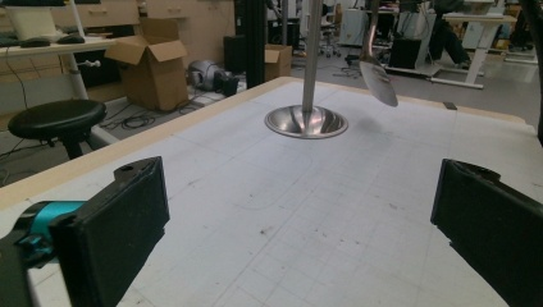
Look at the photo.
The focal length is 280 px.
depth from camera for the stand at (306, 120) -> It's 19.6 in away.
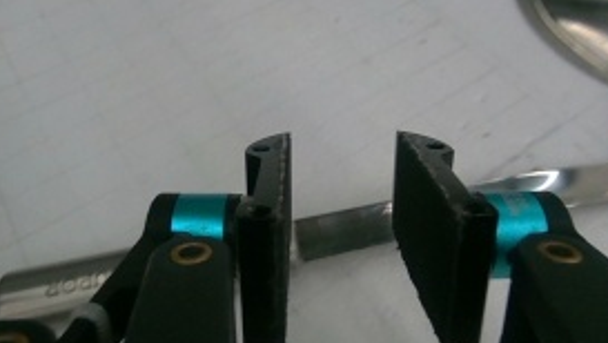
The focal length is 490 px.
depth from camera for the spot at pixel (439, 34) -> It's 9.5 in away.
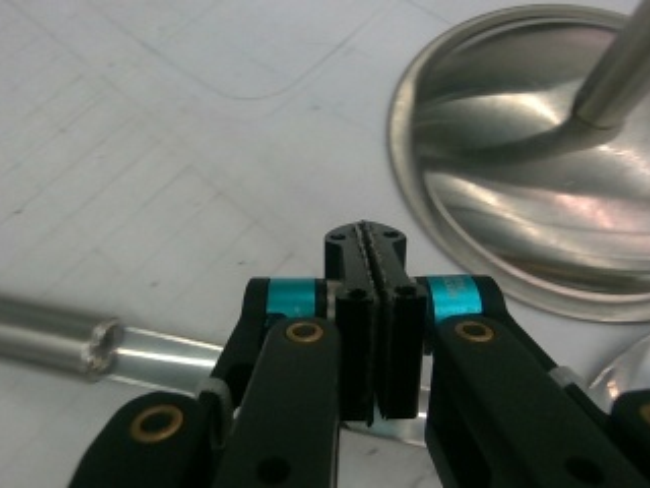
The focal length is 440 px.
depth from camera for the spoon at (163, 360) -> It's 5.9 in away.
